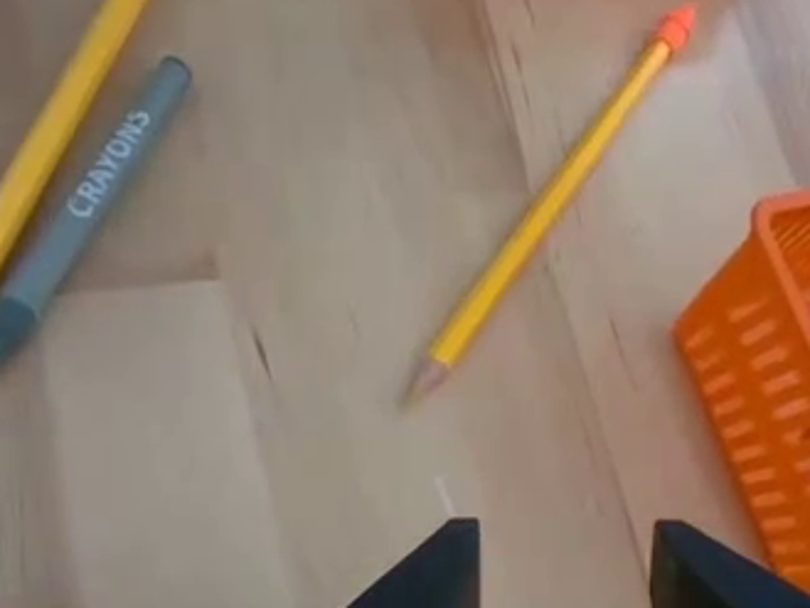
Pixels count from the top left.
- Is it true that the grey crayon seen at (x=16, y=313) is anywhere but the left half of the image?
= no
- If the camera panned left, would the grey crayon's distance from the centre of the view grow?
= no
